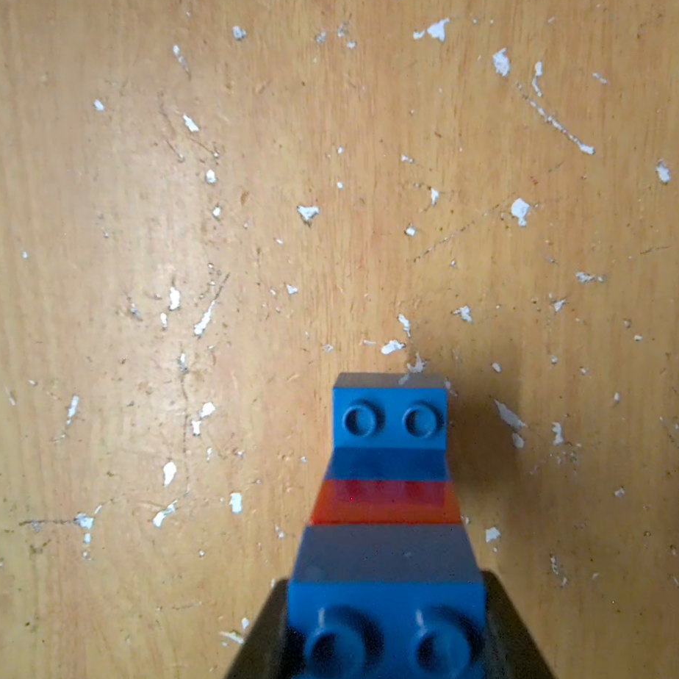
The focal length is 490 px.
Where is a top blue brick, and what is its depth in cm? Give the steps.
Location: (387, 410)
Endpoints: (333, 410), (446, 411)
Apparent span = sqrt((446 - 333)**2 + (411 - 410)**2) = 113 px
Physical span ~ 3.0 cm
Depth = focal length * physical span / apparent span = 490 * 3.0 / 113 = 13.0 cm
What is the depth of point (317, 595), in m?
0.076
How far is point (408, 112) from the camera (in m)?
0.180
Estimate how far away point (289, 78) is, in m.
0.180
